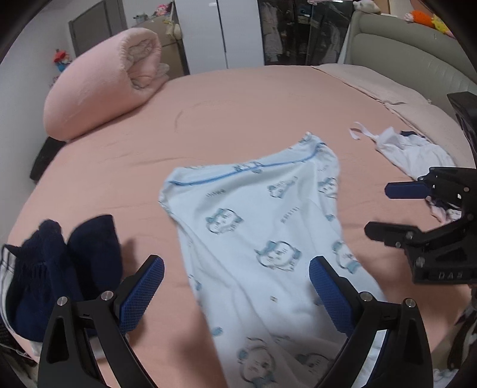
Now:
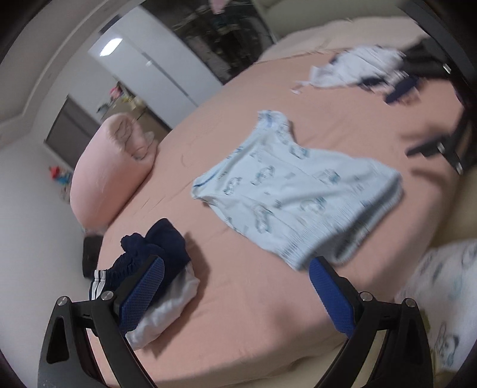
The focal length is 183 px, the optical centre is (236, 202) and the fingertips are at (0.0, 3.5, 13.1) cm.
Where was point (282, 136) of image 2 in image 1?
[325, 197]
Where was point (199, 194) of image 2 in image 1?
[172, 199]
